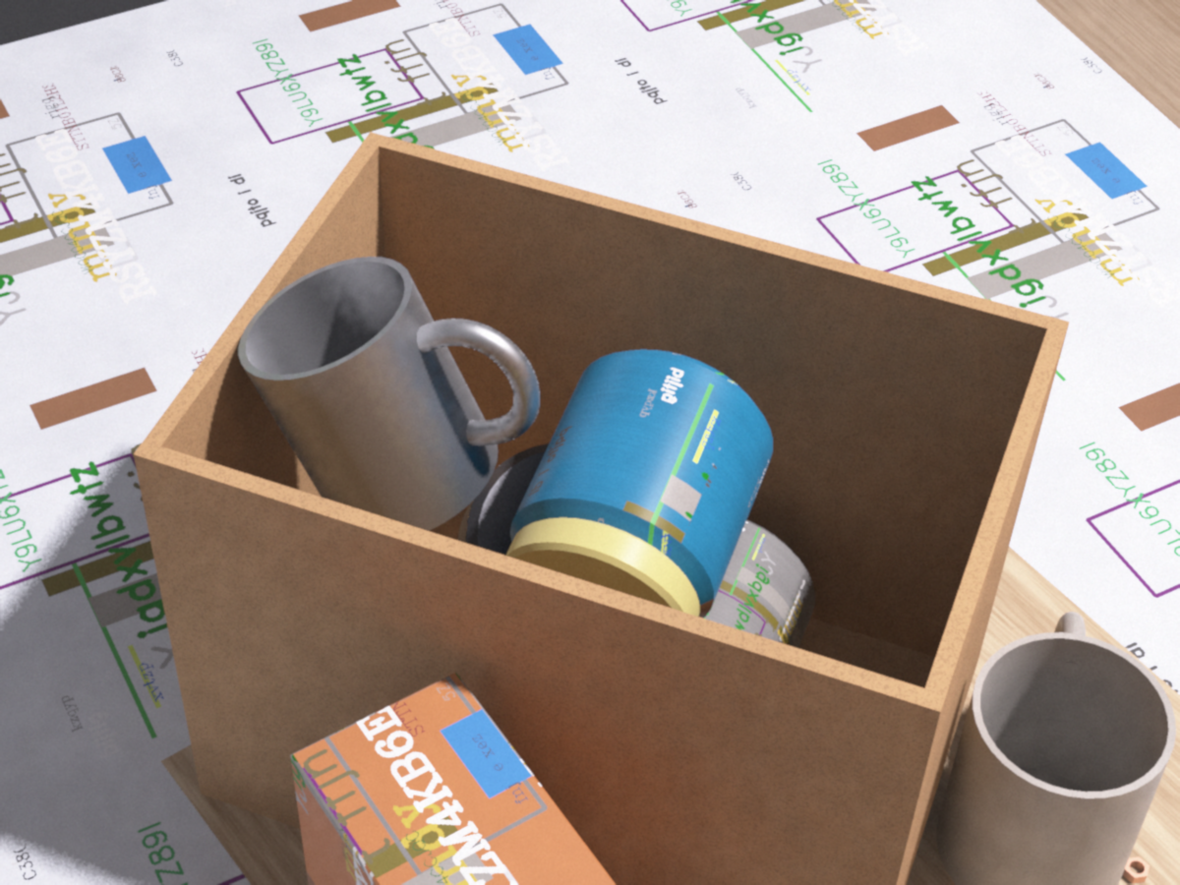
Is the jar near x=647, y=480 out past 200 cm from the camera? Reply YES or NO.
Answer: NO
Is the surface at x=410, y=131 nearer the camera than the nut near x=1138, y=864 is? Reply YES or NO.
Answer: NO
Tell me if the mug near x=383, y=394 is beyond 30 cm from the camera. Reply YES or NO.
Answer: YES
The surface at x=380, y=747 or the surface at x=956, y=508: which one is farther away from the camera?
Answer: the surface at x=956, y=508
Need the farther of the surface at x=829, y=782 and the surface at x=93, y=182 from the camera.
Answer: the surface at x=93, y=182
Does the surface at x=92, y=775 or the surface at x=1000, y=500 sit farther from the camera?
Answer: the surface at x=92, y=775
